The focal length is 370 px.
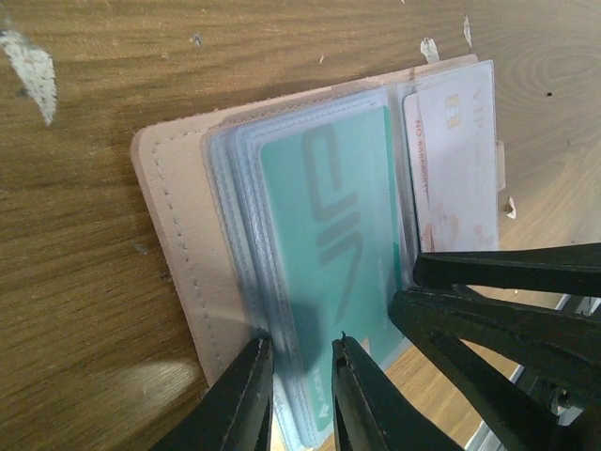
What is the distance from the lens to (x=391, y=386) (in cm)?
6.6

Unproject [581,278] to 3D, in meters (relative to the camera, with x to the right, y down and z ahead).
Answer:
(0.084, 0.015, 0.108)

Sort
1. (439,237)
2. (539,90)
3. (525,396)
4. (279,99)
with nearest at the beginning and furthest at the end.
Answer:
(279,99) < (525,396) < (439,237) < (539,90)

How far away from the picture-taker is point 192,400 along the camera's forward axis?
0.289 ft

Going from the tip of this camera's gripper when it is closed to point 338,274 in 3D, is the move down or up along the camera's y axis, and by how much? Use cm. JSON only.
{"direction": "up", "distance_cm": 2.1}

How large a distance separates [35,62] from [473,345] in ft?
0.723

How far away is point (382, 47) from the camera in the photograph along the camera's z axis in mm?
124

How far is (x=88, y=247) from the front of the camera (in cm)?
7.0

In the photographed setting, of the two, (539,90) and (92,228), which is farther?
(539,90)

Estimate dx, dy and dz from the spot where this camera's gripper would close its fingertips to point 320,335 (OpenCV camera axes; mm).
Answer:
(5, -4, 8)

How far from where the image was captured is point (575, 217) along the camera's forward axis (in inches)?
13.32

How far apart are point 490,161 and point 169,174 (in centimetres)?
14.2

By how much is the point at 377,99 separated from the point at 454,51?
7.6 cm

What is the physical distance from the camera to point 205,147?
0.253ft

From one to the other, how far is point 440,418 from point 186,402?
149 mm

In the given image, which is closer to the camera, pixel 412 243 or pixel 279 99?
pixel 279 99

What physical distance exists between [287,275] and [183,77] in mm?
51

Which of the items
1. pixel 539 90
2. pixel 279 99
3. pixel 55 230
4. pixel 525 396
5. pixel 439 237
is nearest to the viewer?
pixel 55 230

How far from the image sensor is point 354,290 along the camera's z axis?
111 millimetres

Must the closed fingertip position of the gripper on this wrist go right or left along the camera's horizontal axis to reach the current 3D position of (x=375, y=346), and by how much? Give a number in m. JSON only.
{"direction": "right", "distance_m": 0.025}

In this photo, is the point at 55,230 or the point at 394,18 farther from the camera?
the point at 394,18

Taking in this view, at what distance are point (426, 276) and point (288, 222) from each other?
0.241 feet

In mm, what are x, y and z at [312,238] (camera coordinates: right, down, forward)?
(3, 2, 95)

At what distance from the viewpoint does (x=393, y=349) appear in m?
0.136

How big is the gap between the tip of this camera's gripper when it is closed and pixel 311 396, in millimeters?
16

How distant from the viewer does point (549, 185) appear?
27.2cm

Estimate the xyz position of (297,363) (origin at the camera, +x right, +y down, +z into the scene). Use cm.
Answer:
(-0.1, 3.6, 9.9)
